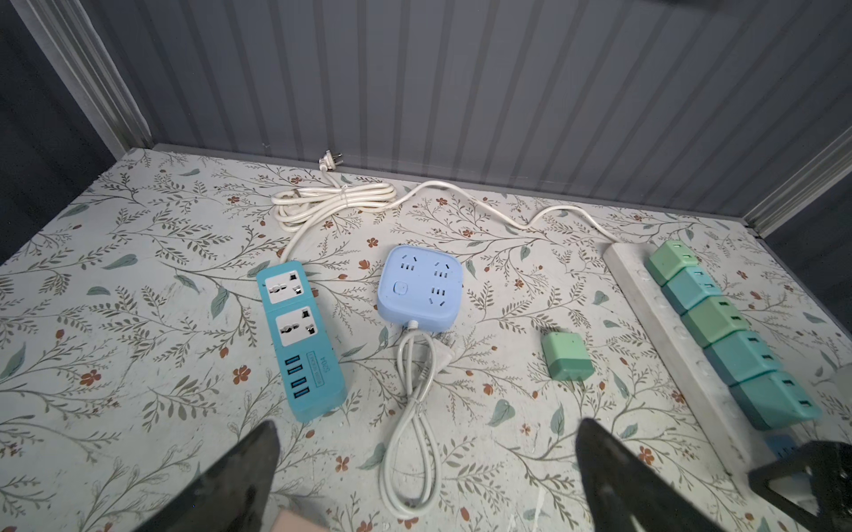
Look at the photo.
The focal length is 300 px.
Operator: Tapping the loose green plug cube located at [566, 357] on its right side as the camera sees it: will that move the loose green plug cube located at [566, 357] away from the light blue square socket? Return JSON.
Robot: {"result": "no"}
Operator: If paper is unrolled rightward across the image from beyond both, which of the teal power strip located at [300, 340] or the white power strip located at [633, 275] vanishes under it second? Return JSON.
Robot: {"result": "the white power strip"}
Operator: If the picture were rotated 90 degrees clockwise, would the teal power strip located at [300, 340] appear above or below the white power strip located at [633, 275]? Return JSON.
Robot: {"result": "above"}
